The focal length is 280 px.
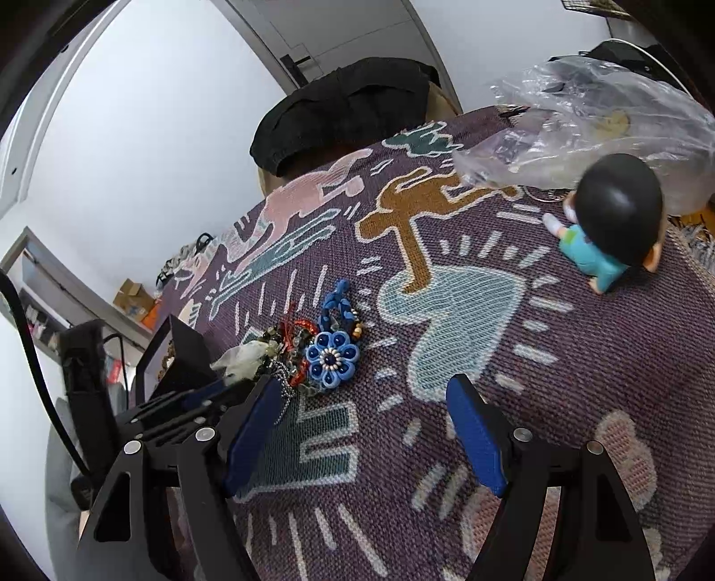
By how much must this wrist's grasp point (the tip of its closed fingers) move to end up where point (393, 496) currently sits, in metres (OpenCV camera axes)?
(0.017, 0.073, 0.002)

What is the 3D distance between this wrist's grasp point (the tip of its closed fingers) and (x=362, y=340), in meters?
0.083

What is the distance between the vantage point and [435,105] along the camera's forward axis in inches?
18.76

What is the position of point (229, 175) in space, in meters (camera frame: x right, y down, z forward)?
(-0.858, -0.854, 1.492)

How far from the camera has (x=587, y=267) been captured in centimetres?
13.7

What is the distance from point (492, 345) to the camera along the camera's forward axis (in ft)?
0.518

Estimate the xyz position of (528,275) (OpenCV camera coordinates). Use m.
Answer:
(0.119, -0.023, 0.171)

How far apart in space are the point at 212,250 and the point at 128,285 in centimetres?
237.9

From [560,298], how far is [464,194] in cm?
14.9

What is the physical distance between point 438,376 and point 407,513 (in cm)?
8.8

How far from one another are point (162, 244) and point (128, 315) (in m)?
0.980

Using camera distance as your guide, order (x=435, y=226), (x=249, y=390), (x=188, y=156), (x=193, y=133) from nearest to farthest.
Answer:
(x=249, y=390), (x=435, y=226), (x=193, y=133), (x=188, y=156)

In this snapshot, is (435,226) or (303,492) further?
(435,226)

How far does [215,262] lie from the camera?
1.579ft

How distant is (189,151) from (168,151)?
0.165 meters

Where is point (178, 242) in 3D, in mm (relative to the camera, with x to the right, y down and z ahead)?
(-1434, -510, 1767)

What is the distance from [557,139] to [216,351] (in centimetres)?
41.0

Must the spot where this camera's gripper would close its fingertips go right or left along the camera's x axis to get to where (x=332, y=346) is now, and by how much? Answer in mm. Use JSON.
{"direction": "left", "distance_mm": 22}

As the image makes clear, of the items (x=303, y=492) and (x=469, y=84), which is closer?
(x=303, y=492)

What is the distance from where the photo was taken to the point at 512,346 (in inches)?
5.89

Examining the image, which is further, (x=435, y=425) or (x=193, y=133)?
(x=193, y=133)

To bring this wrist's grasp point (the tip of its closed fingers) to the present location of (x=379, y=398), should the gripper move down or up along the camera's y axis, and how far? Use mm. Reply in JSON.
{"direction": "down", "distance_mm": 24}

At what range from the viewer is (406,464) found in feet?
0.464

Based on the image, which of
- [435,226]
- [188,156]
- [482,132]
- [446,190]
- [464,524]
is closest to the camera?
[464,524]

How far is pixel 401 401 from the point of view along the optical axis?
0.169m

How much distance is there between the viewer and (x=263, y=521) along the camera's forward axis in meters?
0.154

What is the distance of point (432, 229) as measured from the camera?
0.243m
